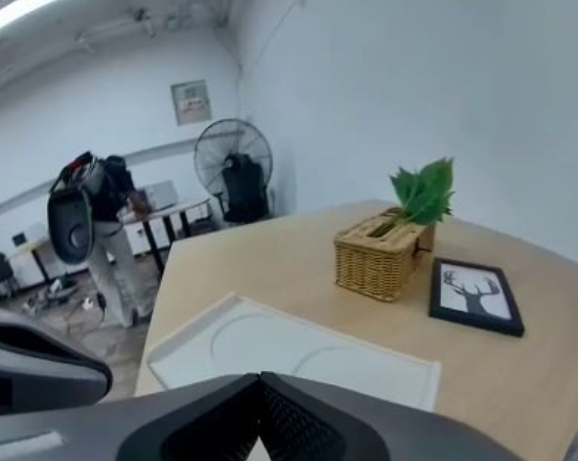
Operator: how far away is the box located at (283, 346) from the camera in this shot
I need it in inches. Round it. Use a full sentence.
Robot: The range from the camera to the box located at (283, 346) is 8 in.
